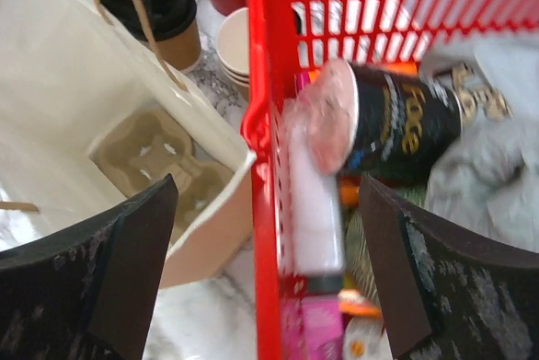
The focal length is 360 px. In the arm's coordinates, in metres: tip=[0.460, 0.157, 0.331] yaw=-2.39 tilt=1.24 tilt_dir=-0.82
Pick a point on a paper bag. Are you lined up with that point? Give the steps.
Paper bag: pixel (67, 74)
Spot straight below the gripper: (273, 219)
Error right in the picture ≈ -0.195 m
Error up in the picture ≈ 0.145 m
Picture right, in the arm's axes = (cos(yaw), sin(yaw)) = (cos(-2.39), sin(-2.39)) = (-0.731, -0.683)
Picture up, in the arm's axes = (-sin(yaw), cos(yaw)) = (0.683, -0.731)
Move = error right × picture right + error up × picture up = -0.195 × (-0.731, -0.683) + 0.145 × (0.683, -0.731) = (0.242, 0.027) m
New position = tip + move = (0.460, 0.157) + (0.242, 0.027) = (0.702, 0.184) m
Distance to move = √(0.242² + 0.027²) = 0.244 m
Lined up (within 0.02 m)? 0.244 ≥ 0.02, so no
